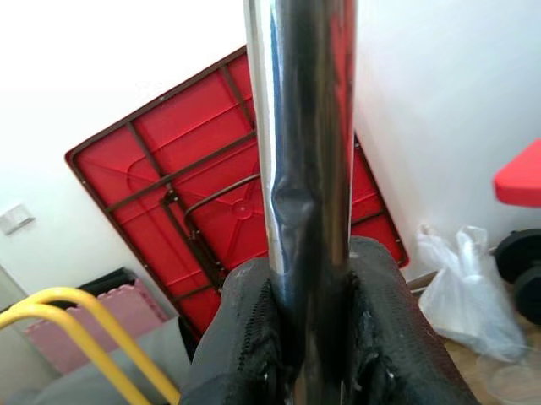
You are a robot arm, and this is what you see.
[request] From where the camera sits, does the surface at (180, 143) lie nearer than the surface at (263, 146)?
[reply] No.
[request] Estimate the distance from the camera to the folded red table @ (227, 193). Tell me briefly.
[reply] Estimated at 110.4 cm.
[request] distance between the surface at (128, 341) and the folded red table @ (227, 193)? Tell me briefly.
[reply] I'd say 53.9 cm.
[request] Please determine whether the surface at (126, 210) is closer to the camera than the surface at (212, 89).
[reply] No.
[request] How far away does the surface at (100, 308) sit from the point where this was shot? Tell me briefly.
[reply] It's 99.7 cm away.
